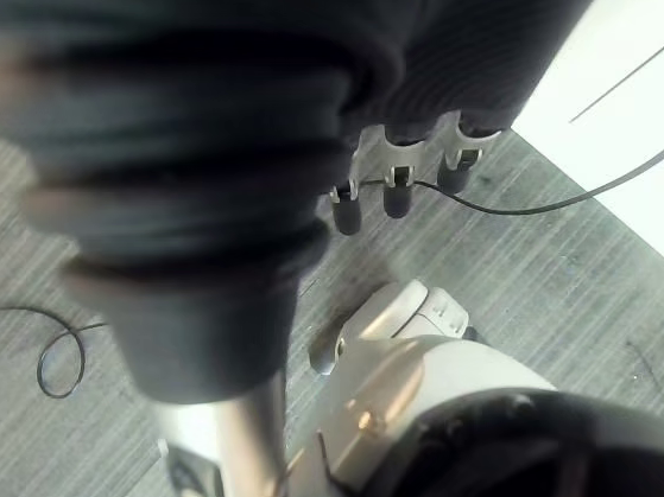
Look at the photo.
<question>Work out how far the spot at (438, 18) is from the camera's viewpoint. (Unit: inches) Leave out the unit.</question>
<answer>2.7</answer>
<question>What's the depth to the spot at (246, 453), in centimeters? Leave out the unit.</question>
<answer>6.0</answer>
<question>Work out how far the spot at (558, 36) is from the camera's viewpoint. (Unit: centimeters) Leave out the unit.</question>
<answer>8.9</answer>
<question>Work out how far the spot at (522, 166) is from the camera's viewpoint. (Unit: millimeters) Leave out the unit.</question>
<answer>584</answer>
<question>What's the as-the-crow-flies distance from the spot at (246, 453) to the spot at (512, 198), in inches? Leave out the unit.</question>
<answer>24.3</answer>
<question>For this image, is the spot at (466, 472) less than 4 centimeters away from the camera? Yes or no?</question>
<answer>no</answer>
